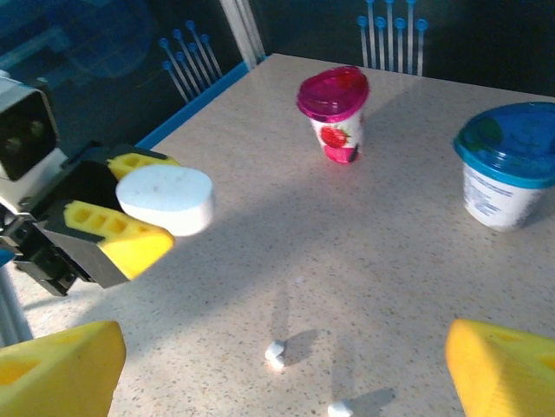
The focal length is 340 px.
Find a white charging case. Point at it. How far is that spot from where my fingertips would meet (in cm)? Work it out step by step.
Where the fingertips would meet: at (283, 338), depth ≈ 9.3 cm
White charging case: at (168, 199), depth ≈ 19.6 cm
Ahead = object depth - fingertip depth = 19.6 - 9.3 = 10.3 cm
Right of the fingertips ≈ -6.5 cm
Down from the fingertips ≈ -4.2 cm
Straight-line distance = √(ahead² + right² + down²) = √(10.3² + (-6.5)² + (-4.2)²) = 12.9 cm
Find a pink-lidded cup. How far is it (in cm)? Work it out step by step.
Pixel: (335, 113)
Opposite edges: (324, 151), (337, 67)
Size in pixels = √((337 - 324)² + (151 - 67)²) = 85 px
Actual size ≈ 11.5 cm
Distance = focal length · actual size / size in pixels = 340 · 11.5 / 85 = 46.0 cm
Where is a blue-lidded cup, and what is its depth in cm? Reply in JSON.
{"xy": [507, 165], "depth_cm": 29.6}
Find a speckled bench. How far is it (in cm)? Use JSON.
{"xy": [390, 278], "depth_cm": 36.8}
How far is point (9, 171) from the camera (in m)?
0.179
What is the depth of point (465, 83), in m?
0.537
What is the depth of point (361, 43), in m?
0.627
